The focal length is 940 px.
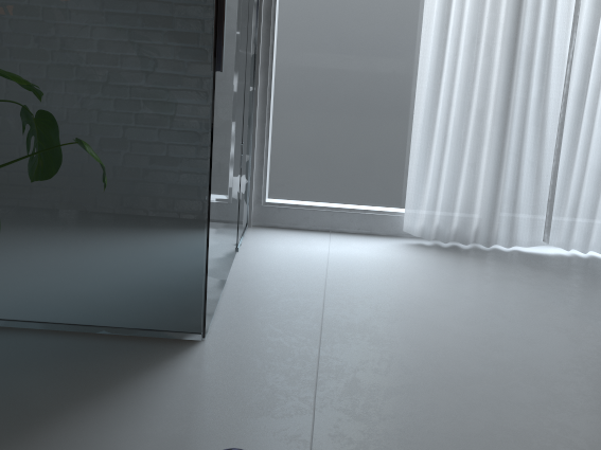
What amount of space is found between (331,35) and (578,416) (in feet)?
6.43

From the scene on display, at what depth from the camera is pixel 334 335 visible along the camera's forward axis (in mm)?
3024

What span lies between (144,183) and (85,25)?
0.48 m

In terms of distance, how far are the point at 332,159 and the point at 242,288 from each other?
2.96 ft

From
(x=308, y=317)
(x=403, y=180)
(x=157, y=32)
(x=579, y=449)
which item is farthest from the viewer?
(x=403, y=180)

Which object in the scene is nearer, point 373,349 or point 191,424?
point 191,424

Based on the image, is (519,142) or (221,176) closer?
(221,176)

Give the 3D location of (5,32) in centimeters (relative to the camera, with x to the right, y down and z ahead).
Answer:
(-83, -54, 269)

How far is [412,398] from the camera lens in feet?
8.65

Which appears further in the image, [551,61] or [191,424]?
[551,61]

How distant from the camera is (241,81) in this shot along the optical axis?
11.1 ft

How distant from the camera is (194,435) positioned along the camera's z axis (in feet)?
7.85

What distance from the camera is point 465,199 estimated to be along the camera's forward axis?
392 cm

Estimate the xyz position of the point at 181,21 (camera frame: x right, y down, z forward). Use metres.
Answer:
(-0.33, -0.57, 2.65)

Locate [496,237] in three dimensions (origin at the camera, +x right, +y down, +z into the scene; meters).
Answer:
(0.84, 0.05, 3.98)

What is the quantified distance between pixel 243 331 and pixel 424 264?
1.01 metres

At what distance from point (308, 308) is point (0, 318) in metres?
0.98

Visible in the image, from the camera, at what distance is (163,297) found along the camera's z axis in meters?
2.90

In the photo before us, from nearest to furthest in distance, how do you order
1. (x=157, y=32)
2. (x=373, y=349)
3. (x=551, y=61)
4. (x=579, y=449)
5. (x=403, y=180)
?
1. (x=579, y=449)
2. (x=157, y=32)
3. (x=373, y=349)
4. (x=551, y=61)
5. (x=403, y=180)

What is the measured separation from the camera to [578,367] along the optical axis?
2.88m

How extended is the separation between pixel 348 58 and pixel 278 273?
993 millimetres

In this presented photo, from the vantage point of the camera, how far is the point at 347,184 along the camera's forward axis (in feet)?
13.3

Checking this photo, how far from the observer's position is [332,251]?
3814 mm
